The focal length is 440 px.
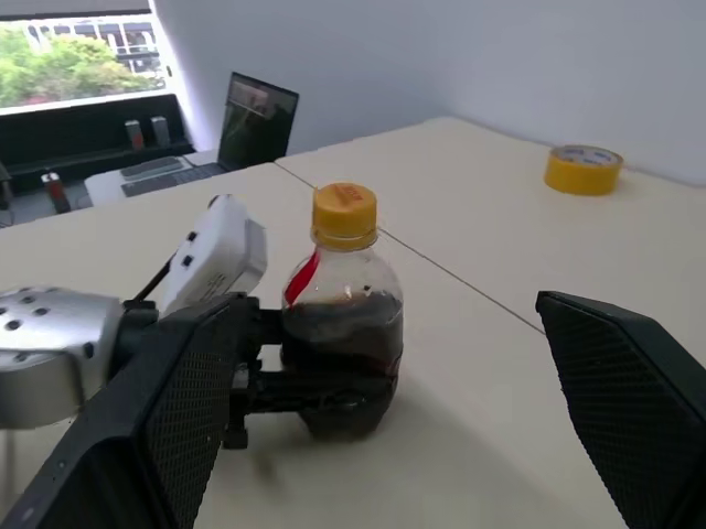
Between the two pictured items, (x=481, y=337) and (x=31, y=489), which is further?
(x=481, y=337)

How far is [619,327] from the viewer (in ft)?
0.245

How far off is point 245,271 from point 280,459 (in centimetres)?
12.7

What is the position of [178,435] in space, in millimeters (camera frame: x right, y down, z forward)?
(-26, 26, 66)

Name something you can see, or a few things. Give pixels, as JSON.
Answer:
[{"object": "bottle", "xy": [342, 320]}]

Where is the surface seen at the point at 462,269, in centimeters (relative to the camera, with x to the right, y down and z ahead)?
(10.9, 0.4, 40.9)

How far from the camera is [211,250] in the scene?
0.179 meters

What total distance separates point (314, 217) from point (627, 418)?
0.147 metres

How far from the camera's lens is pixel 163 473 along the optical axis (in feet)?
0.203

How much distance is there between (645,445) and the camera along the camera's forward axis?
0.222 ft

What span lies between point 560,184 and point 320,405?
1.478 feet

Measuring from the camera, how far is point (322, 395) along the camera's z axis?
0.748 feet

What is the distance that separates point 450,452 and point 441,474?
1.5cm

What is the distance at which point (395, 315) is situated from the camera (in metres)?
0.229

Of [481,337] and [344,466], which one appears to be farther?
[481,337]

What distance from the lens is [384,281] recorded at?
0.733ft

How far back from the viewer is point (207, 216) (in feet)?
0.657

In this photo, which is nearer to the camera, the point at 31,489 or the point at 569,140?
the point at 31,489
